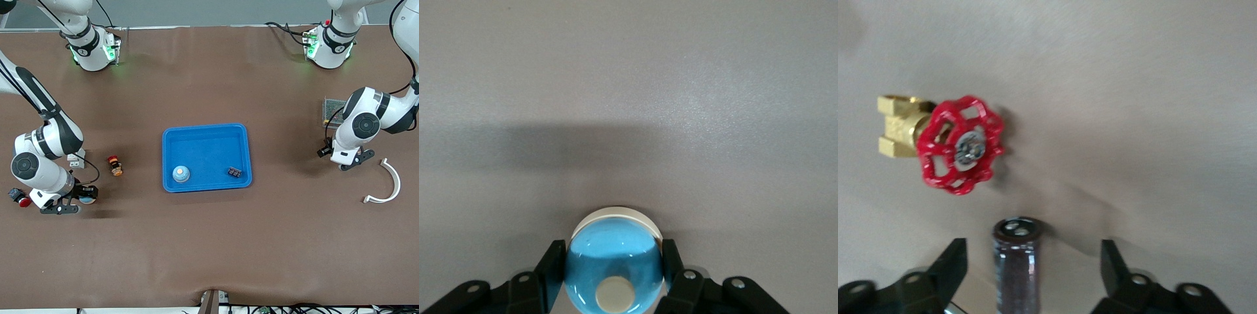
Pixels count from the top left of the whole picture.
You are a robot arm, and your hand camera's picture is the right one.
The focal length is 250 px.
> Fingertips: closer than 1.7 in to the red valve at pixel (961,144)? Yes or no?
No
